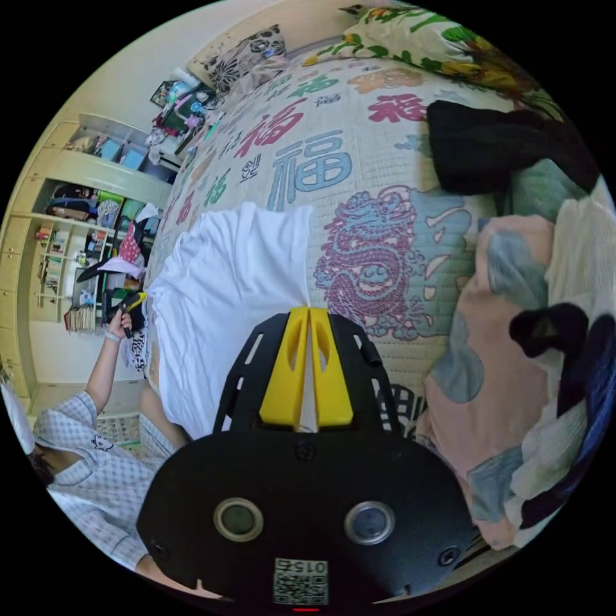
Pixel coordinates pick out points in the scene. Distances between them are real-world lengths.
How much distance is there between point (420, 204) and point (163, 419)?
37.73 inches

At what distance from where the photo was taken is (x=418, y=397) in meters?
0.15

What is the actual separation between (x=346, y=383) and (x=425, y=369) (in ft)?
0.42

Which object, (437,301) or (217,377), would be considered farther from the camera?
(217,377)

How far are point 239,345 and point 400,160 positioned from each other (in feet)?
1.14

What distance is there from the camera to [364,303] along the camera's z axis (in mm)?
180

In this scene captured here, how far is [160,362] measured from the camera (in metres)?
0.49

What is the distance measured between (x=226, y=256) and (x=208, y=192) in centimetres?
28.8

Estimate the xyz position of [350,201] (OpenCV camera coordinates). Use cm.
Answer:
(4.9, -13.6, 19.3)

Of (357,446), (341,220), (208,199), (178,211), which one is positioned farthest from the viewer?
(178,211)

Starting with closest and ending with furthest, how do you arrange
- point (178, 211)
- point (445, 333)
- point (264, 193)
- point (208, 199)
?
point (445, 333) < point (264, 193) < point (208, 199) < point (178, 211)

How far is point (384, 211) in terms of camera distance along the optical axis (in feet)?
0.57

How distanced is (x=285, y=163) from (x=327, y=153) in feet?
0.27

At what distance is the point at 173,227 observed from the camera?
53.8 cm

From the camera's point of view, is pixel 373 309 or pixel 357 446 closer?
pixel 357 446

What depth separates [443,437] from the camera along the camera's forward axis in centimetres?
10.3

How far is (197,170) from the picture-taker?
529mm

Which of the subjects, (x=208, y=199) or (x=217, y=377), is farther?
(x=208, y=199)

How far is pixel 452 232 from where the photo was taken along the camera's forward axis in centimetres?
13.8

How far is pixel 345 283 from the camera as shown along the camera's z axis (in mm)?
190

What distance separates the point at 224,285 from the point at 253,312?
9.5cm

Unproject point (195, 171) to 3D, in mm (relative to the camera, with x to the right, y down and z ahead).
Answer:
(-499, -616, 545)

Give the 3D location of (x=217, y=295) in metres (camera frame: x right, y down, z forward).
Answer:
(-0.170, -0.032, 0.307)
